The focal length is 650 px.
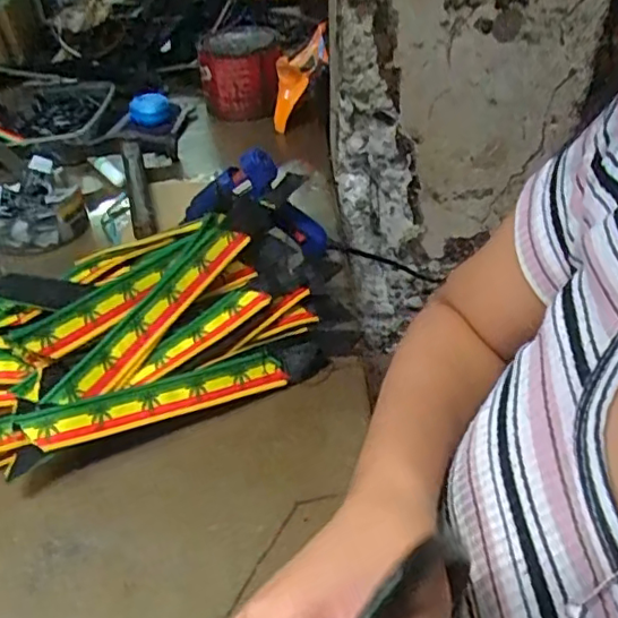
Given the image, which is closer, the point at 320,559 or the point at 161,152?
the point at 320,559

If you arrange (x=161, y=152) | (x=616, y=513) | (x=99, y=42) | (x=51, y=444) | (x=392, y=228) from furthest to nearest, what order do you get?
(x=99, y=42)
(x=161, y=152)
(x=392, y=228)
(x=51, y=444)
(x=616, y=513)

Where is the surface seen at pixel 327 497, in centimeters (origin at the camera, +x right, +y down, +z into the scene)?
(1.1, 11.5, 39.5)

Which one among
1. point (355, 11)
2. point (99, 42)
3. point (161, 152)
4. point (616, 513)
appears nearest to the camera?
point (616, 513)

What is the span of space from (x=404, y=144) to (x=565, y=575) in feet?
1.38

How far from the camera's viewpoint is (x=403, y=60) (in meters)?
0.52

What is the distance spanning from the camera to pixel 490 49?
20.30 inches

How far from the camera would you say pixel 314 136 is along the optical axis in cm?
81.3

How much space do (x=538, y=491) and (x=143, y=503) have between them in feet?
0.82

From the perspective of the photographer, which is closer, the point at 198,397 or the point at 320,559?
the point at 320,559

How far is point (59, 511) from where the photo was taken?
1.300 feet

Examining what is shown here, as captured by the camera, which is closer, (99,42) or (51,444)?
(51,444)

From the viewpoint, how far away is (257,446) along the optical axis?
42.8 cm

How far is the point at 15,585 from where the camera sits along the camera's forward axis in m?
0.36

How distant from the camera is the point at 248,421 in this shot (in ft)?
1.45

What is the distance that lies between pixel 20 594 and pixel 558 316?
1.039 ft

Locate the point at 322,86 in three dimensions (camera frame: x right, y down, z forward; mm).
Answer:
(16, -270, 784)

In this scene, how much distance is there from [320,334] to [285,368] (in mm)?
41

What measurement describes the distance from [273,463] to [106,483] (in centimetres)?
10.6

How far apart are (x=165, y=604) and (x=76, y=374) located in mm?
154

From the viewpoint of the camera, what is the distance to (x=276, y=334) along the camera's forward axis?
476 millimetres

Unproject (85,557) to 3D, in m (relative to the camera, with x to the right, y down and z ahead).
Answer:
(-0.129, 0.143, 0.371)

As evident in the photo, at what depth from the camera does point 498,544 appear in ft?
0.81
